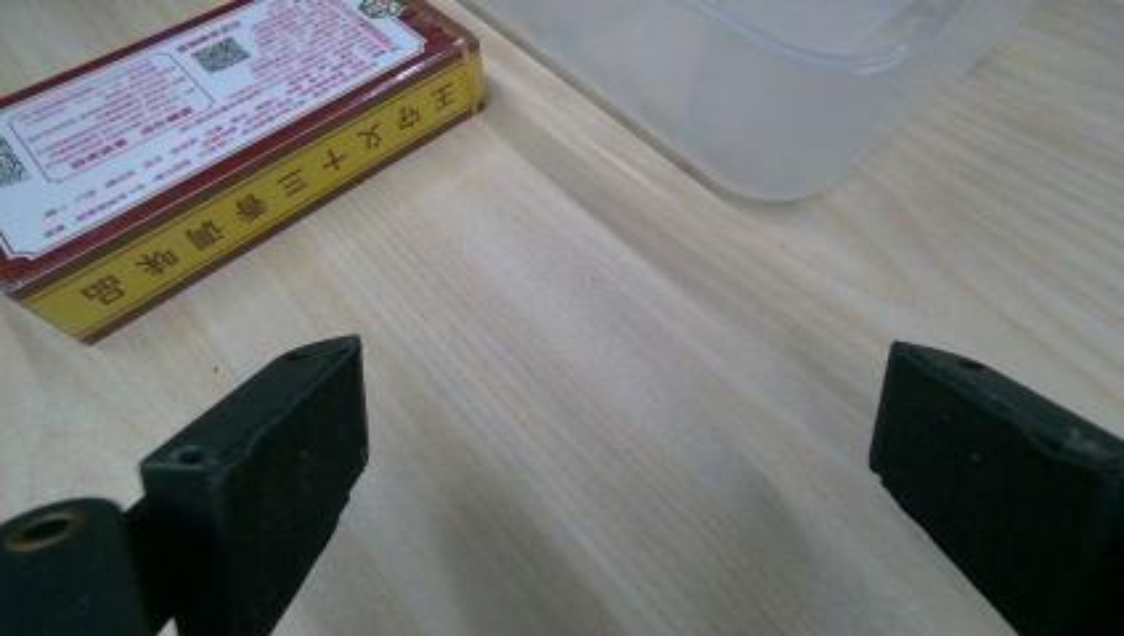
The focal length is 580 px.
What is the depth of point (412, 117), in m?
0.155
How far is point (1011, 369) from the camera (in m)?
0.132
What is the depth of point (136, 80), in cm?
14.1
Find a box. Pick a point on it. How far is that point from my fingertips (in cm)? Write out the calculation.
Where the fingertips would meet: at (606, 362), depth ~ 11.2 cm
Box: at (192, 139), depth ~ 13.3 cm
Ahead = object depth - fingertip depth = 13.3 - 11.2 = 2.1 cm
Right of the fingertips ~ -9.4 cm
Down from the fingertips ~ -5.0 cm
Distance = sqrt(ahead**2 + right**2 + down**2) = sqrt(2.1**2 + (-9.4)**2 + (-5.0)**2) = 10.9 cm
